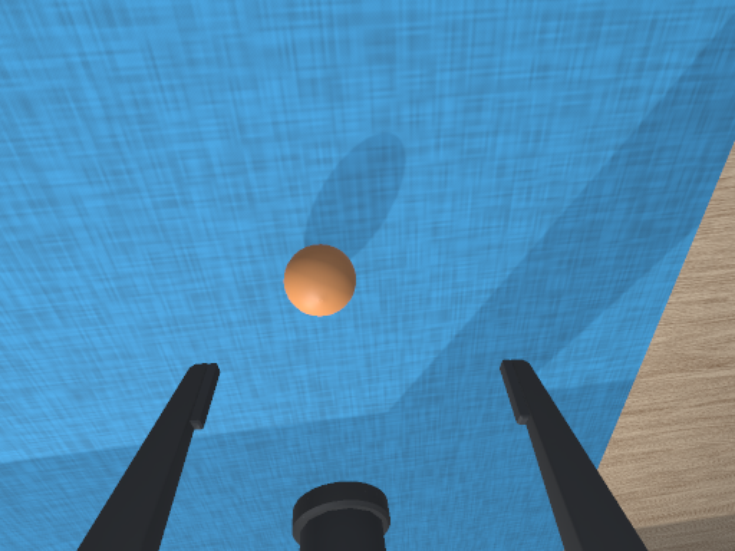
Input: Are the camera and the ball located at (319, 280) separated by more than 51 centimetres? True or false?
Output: False
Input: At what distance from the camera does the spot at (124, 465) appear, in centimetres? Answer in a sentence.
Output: In this image, the depth of the spot at (124, 465) is roughly 31.4 centimetres.
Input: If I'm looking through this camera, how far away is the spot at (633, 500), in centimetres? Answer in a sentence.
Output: The depth of the spot at (633, 500) is 172.9 centimetres.
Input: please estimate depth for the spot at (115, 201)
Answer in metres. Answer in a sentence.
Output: The distance between the lens and the spot at (115, 201) is 0.208 metres.
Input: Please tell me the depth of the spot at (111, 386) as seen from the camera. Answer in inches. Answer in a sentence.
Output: From the lens, the spot at (111, 386) is about 10.7 inches away.
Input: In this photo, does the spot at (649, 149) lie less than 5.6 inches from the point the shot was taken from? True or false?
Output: False
